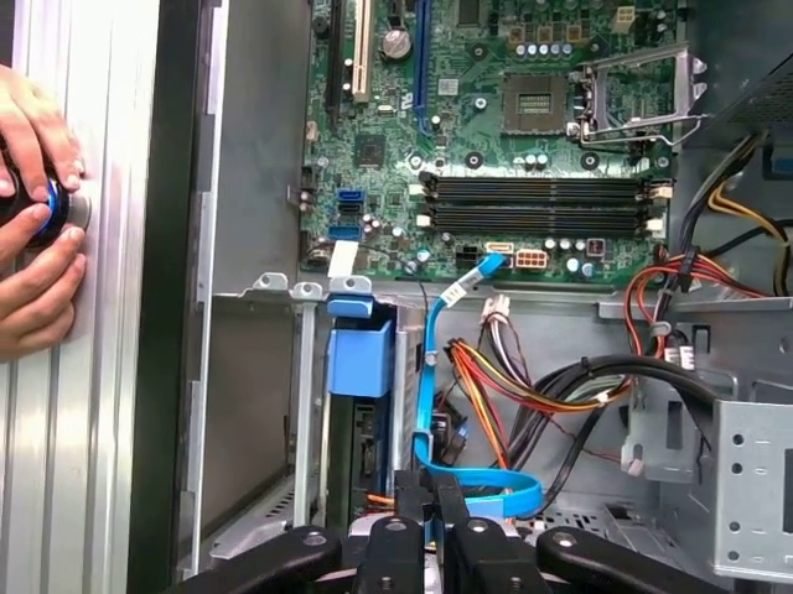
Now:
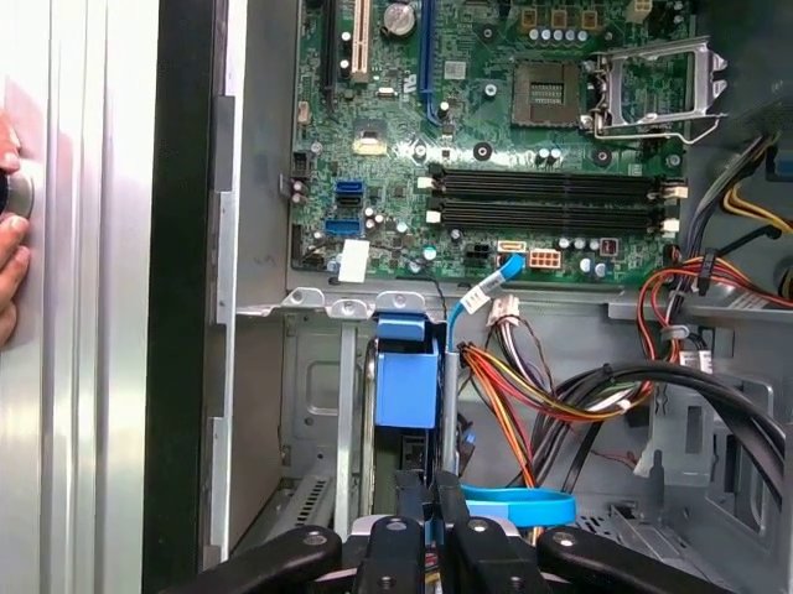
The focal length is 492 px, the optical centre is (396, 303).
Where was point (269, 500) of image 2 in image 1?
[269, 483]
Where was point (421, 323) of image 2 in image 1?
[369, 303]
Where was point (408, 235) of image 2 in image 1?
[404, 239]
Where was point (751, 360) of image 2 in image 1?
[722, 353]
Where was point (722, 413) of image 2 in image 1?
[689, 405]
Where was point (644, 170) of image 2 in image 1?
[633, 172]
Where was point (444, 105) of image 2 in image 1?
[435, 119]
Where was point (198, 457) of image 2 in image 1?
[177, 412]
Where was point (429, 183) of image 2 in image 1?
[420, 190]
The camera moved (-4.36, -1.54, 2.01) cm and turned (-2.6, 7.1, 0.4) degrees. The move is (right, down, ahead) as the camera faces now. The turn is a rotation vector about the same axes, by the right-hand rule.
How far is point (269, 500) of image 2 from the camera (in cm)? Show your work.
In image 1: (269, 483)
Lens distortion: small
Without the rotation = (269, 483) rotated by (2.6, -7.1, -0.4) degrees = (205, 466)
Shift in x = 205 - 269 = -64 px
Pixels from centre = 205 - 396 = -191 px
Depth = (focal length · move right - pixels from centre · move ahead) / shift = (492 · (-4.36) - (-191) · 2.01) / (-64) = (-2145.12 - (-383.91)) / (-64) = -1761.21 / (-64) = 27.5 cm
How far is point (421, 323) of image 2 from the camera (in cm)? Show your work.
In image 1: (369, 303)
Lens distortion: small
Without the rotation = (369, 303) rotated by (2.6, -7.1, -0.4) degrees = (307, 281)
Shift in x = 307 - 421 = -114 px
Pixels from centre = 307 - 396 = -89 px
Depth = (focal length · move right - pixels from centre · move ahead) / shift = (492 · (-4.36) - (-89) · 2.01) / (-114) = (-2145.12 - (-178.89)) / (-114) = -1966.23 / (-114) = 17.2 cm
